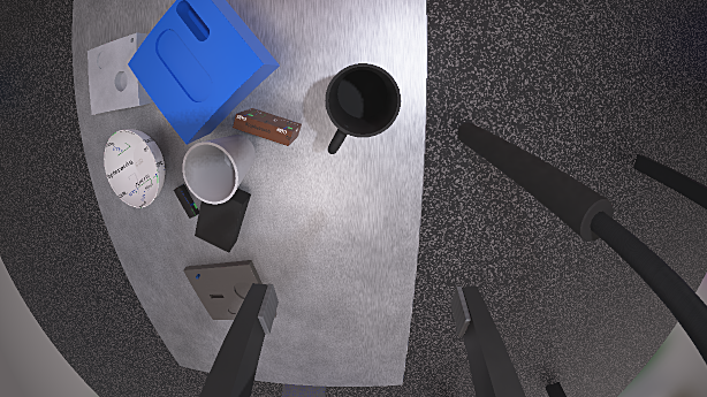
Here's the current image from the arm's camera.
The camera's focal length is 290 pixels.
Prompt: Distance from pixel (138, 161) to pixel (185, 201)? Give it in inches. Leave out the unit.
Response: 4.5

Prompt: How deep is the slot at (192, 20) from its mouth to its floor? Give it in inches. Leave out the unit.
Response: 1.1

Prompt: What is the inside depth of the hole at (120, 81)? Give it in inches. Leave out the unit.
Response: 0.5

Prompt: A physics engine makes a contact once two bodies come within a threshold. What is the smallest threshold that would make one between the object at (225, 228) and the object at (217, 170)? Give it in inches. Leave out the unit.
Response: 0.8

